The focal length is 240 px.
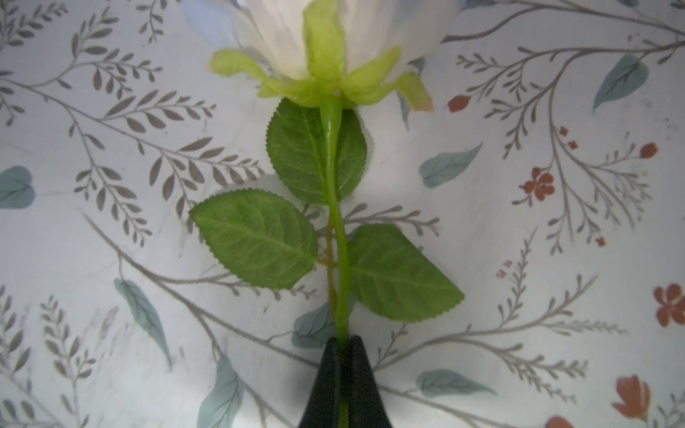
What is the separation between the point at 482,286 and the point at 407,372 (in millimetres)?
46

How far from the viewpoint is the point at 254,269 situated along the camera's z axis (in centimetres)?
9.9

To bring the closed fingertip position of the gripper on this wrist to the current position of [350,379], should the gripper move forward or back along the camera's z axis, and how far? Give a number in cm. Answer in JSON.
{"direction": "back", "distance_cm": 2.2}

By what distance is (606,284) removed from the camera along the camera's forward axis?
101 mm

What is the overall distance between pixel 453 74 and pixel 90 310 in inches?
7.24

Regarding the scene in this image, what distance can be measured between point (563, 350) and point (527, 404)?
26 mm

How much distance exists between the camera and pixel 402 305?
98 mm

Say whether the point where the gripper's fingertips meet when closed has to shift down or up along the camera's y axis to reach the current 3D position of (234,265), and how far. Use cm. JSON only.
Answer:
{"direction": "up", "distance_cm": 3.1}

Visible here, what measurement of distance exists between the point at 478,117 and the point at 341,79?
0.065m

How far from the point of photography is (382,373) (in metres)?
0.097

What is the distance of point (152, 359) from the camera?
0.097 m

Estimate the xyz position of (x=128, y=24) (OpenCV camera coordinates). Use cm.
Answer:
(-10.0, -8.3, 11.2)

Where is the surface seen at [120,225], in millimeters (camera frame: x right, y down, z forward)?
(-95, 4, 103)

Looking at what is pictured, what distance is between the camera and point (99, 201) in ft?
0.341

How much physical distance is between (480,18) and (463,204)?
84 mm

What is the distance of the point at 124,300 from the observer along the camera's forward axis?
10.0 cm

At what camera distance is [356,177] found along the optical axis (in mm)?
102

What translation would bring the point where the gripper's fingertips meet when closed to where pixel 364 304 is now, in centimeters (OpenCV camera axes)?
(1.0, -1.6, 0.4)

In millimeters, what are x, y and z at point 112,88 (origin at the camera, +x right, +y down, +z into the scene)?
(-105, -54, 109)

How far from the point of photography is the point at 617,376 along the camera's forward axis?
0.319 ft

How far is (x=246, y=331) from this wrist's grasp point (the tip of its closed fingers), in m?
0.040

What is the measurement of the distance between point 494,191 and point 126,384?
0.170 m
